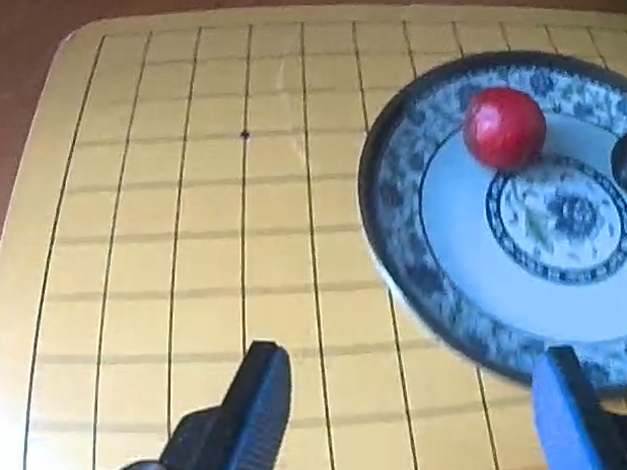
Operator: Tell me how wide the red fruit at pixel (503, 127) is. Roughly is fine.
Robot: 1in.
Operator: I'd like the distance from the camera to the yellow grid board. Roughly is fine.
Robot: 8in.
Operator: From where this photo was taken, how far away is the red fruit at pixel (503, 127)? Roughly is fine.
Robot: 8in.
